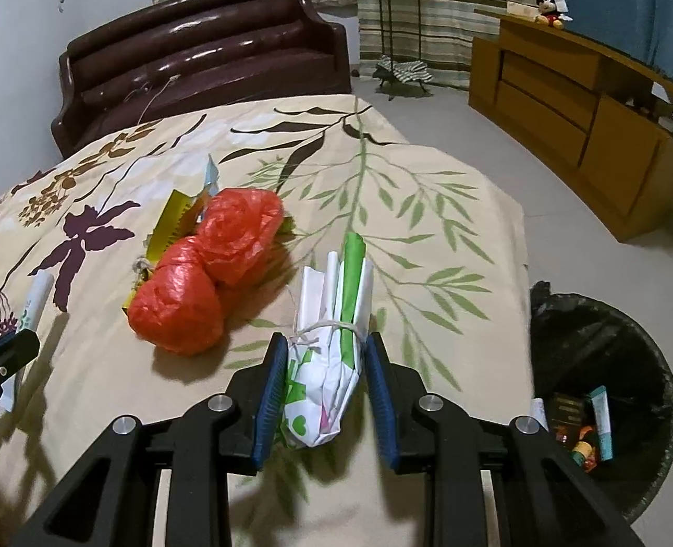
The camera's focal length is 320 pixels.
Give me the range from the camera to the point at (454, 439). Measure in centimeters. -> About 6.3 centimetres
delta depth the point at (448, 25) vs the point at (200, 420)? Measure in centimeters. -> About 155.2 centimetres
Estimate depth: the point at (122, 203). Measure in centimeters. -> About 24.1 centimetres
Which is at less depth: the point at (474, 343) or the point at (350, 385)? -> The point at (350, 385)
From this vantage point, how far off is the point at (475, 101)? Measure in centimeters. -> About 167.5 centimetres
